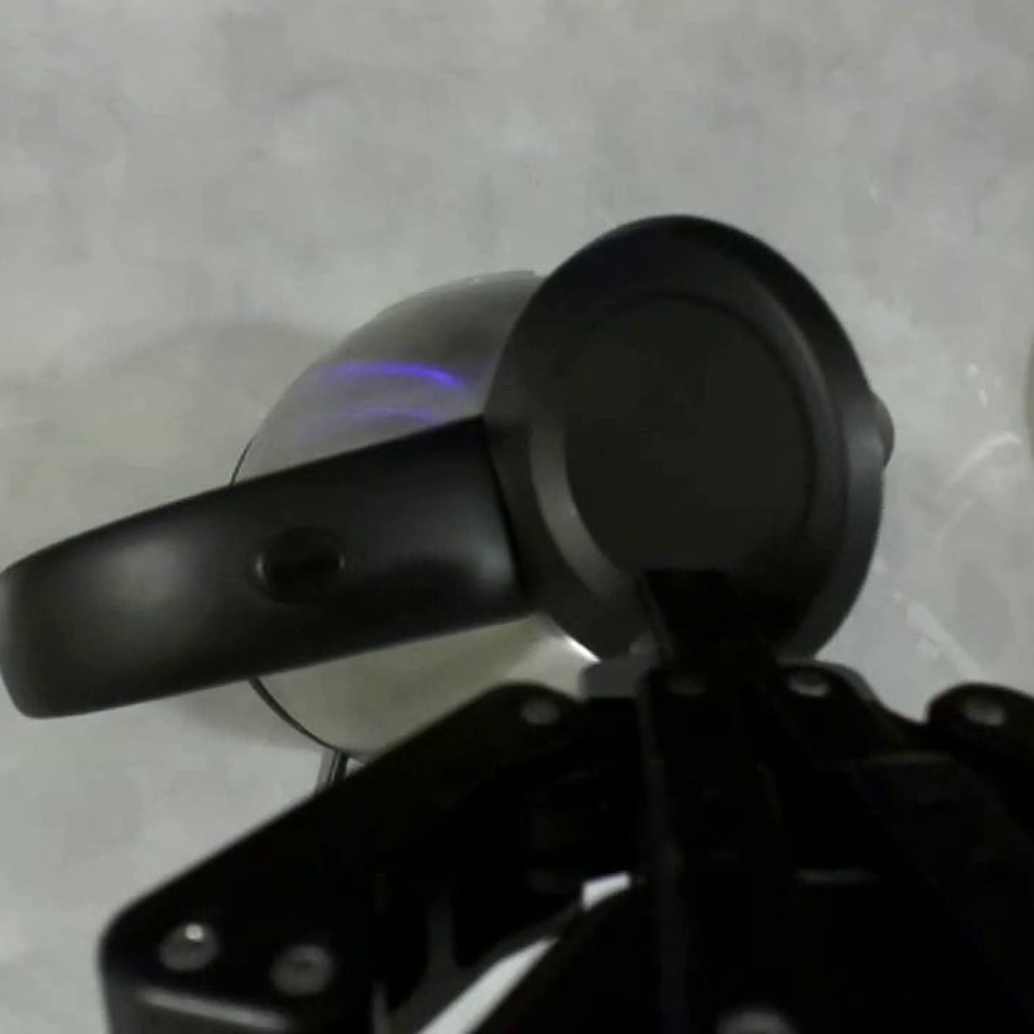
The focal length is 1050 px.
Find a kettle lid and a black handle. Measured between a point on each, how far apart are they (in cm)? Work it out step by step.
Kettle lid: pixel (690, 425), depth ≈ 20.2 cm
Black handle: pixel (338, 557), depth ≈ 20.3 cm
Gap in the image plane ≈ 7.2 cm
Depth gap = 20.3 - 20.2 = 0.1 cm
Total distance = √(gap in the image plane² + depth gap²) = √(7.2² + 0.1²) = 7.2 cm
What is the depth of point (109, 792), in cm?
39.6
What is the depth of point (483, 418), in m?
0.216
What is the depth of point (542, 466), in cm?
20.1
